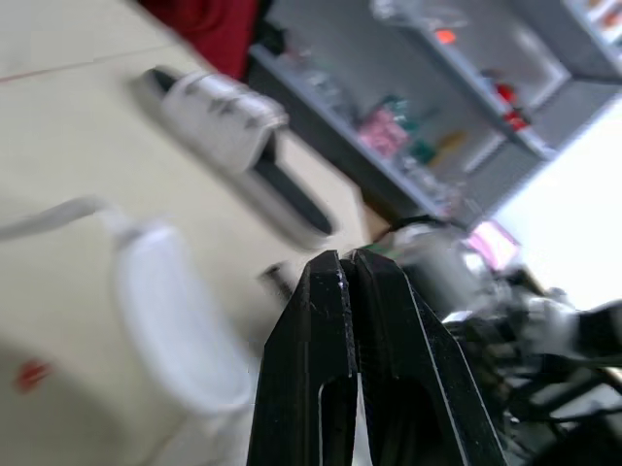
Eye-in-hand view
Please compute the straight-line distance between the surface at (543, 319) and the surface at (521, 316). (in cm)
about 2.0cm

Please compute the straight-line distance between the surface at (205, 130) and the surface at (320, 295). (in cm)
about 34.3cm

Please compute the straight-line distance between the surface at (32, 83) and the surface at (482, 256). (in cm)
about 33.7cm

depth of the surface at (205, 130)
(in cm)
about 37.6cm

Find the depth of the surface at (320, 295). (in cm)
about 7.1cm

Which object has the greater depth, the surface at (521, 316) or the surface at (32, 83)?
the surface at (521, 316)

